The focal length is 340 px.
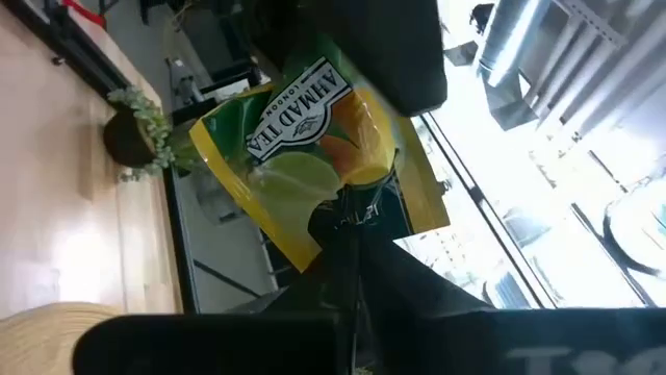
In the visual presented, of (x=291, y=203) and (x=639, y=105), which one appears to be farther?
(x=639, y=105)

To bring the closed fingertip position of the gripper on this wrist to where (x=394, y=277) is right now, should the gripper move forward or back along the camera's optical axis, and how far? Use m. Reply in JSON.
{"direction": "back", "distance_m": 0.039}

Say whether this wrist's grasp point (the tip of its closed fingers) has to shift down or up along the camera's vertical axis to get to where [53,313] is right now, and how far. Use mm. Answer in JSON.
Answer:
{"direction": "down", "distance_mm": 92}

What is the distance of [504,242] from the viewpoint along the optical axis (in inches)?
117.18

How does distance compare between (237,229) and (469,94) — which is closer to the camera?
(469,94)

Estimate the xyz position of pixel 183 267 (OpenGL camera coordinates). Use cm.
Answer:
(-24.0, -13.2, -55.0)

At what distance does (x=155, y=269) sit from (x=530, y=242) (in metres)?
3.217

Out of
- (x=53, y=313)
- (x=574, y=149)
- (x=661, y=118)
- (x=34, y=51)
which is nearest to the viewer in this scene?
(x=53, y=313)

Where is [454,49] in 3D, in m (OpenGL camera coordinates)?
(1.219, 1.343, -3.308)

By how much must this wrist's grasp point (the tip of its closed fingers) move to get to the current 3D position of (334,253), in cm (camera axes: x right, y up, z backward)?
(-1.0, 0.2, 2.7)

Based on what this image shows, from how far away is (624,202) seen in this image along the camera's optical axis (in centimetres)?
208.6

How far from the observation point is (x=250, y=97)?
0.104 meters

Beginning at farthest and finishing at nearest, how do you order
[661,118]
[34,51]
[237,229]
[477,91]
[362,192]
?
[237,229]
[477,91]
[661,118]
[34,51]
[362,192]

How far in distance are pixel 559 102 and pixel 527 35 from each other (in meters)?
0.576

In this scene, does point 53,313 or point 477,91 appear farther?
point 477,91

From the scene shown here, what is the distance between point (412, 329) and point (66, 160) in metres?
0.453

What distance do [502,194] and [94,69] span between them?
128.79 inches

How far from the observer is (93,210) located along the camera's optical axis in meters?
0.394

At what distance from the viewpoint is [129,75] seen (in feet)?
2.133

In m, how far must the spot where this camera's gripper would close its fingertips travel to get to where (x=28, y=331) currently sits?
0.307

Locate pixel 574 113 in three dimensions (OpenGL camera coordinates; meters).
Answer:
(1.840, 0.549, -2.514)

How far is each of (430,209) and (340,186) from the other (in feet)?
0.093

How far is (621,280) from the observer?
2.168 meters

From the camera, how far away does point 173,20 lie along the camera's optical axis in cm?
443.0

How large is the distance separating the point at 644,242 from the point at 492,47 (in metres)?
1.760

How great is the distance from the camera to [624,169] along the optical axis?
2273mm

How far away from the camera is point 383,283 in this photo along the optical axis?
7.5 cm
